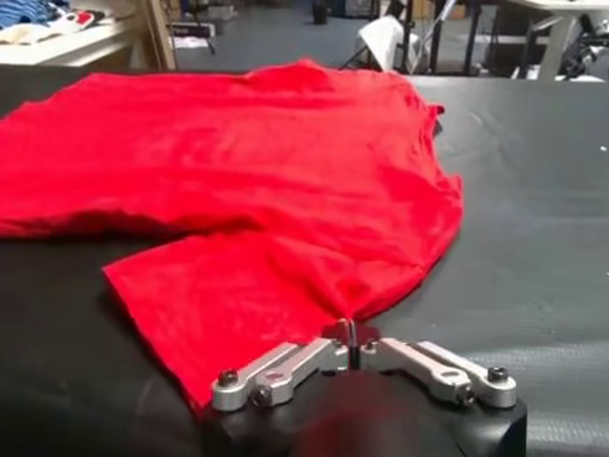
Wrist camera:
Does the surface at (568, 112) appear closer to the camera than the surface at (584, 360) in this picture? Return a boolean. False
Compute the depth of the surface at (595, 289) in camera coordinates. 9.0 inches
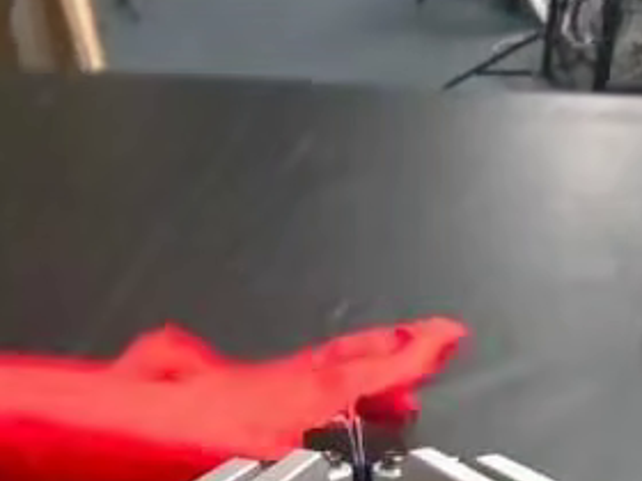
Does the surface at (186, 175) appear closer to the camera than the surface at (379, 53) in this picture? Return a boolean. True
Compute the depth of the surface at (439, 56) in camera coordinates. 109.0 inches
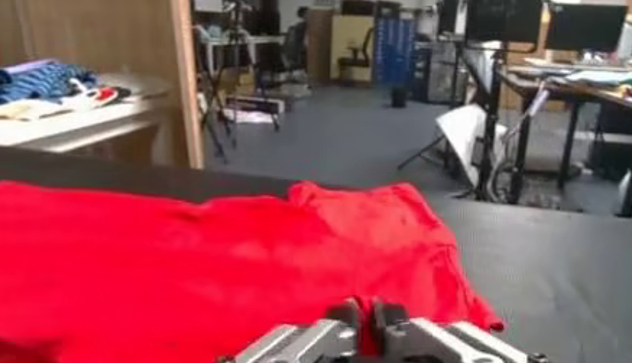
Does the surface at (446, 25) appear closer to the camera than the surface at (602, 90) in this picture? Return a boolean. False
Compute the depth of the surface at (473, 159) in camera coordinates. 120.5 inches
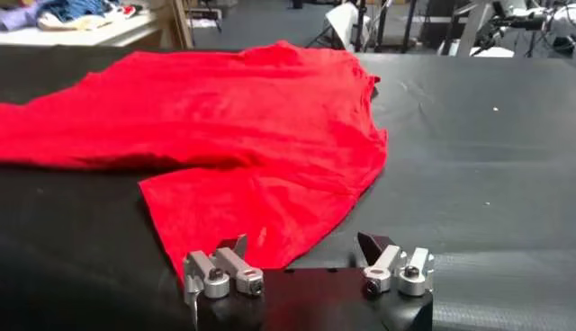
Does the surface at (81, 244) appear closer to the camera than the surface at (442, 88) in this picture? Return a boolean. True
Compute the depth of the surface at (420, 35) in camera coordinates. 135.5 inches
